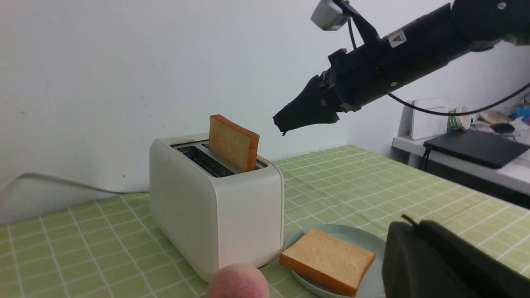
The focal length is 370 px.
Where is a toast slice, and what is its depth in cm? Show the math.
Pixel: (332, 262)
Opposite edges: (294, 243), (363, 276)
Span in the image = sqrt((363 - 294)^2 + (276 - 243)^2) = 76 px
Physical span ≈ 11.4 cm
Distance = focal length * physical span / span in the image = 370 * 11.4 / 76 = 55.5 cm
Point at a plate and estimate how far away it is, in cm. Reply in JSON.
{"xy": [352, 235], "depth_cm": 68.1}
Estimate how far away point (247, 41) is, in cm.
90.0
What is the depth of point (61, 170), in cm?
73.8
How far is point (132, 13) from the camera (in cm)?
72.6
